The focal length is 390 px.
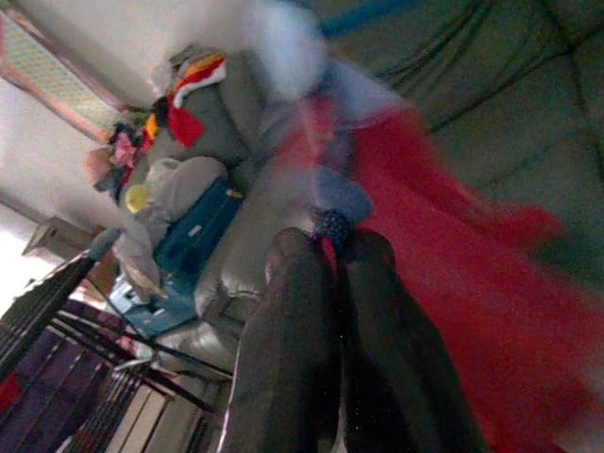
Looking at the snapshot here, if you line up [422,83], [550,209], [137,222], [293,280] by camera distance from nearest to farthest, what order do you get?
[293,280], [550,209], [422,83], [137,222]

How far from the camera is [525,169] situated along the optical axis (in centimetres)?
52.8

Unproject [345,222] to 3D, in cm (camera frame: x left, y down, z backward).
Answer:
(-1.0, 0.0, -9.0)

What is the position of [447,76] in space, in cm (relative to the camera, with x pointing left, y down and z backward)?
(-29.1, -29.9, -76.5)

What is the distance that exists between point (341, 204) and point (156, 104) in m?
1.373

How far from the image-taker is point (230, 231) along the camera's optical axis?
3.135 ft

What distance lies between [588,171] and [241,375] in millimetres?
521

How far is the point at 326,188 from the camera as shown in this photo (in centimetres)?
9.5

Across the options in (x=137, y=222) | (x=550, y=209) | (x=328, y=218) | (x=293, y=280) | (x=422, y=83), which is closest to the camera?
(x=293, y=280)

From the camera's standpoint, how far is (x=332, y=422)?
61 mm

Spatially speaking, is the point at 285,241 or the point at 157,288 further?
the point at 157,288

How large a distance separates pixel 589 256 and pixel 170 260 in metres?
0.908

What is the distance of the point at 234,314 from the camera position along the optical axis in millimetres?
976

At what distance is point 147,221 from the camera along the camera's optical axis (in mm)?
1046

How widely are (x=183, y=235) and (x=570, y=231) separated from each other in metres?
0.900

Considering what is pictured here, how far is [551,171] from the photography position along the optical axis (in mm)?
486

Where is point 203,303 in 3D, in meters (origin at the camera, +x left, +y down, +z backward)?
(0.254, 0.199, -0.956)

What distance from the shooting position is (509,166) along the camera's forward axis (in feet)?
1.826

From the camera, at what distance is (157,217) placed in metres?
1.067

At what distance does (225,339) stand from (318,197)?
1015 mm

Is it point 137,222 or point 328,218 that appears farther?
point 137,222

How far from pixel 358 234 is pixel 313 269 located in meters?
0.020
